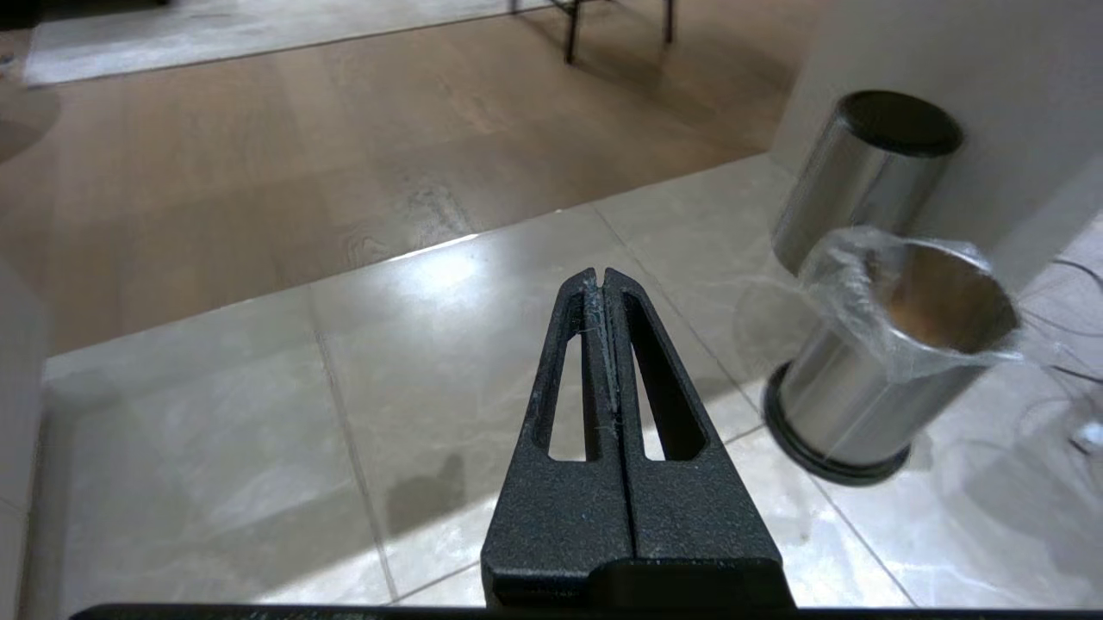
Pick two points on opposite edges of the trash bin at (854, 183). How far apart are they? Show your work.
Actual span ≈ 20.5 cm
Endpoints: (810, 156), (911, 219)
Apparent span = sqrt((911 - 810)^2 + (219 - 156)^2) = 119 px
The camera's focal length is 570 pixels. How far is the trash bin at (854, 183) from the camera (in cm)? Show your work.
Depth = focal length * actual span / apparent span = 570 * 20.5 / 119 = 98.2 cm
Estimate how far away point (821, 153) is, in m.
0.99
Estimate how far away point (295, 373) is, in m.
0.94
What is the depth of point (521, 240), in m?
1.19
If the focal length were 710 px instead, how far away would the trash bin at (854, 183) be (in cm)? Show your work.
Depth = focal length * actual span / apparent span = 710 * 20.5 / 119 = 122.3 cm
